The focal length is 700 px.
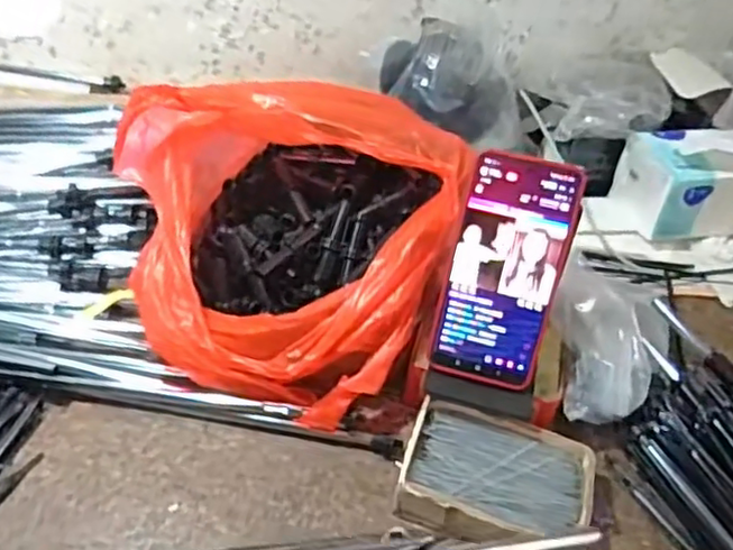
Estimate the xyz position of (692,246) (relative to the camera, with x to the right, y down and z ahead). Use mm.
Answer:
(339, -30, 729)

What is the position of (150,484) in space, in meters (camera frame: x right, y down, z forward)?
(-0.155, 0.150, 0.503)

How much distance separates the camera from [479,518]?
46.4 centimetres

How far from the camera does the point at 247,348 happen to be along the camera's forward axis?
0.520 m

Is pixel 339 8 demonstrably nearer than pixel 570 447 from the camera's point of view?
No

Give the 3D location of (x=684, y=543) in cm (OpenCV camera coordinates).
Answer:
(22.9, 19.4, 50.5)

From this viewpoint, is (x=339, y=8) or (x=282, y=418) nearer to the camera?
(x=282, y=418)

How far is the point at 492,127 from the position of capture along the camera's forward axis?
0.714 m

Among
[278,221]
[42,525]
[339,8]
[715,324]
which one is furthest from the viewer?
[339,8]

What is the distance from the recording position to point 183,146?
1.838 ft

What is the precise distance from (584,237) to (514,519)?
0.345m

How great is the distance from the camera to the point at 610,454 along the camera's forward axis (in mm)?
553

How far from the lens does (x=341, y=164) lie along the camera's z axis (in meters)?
0.630

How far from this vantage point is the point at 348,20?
76.7 cm

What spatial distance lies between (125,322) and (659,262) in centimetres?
52.6

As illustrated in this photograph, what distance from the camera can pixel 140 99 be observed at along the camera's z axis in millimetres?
517

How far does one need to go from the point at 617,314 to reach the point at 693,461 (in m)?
0.123

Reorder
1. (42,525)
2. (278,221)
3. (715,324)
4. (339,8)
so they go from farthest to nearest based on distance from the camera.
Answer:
(339,8)
(715,324)
(278,221)
(42,525)

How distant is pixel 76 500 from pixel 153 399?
0.096 metres

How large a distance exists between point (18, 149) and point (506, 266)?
518 mm

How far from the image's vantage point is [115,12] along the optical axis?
737 mm

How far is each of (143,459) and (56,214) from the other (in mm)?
250
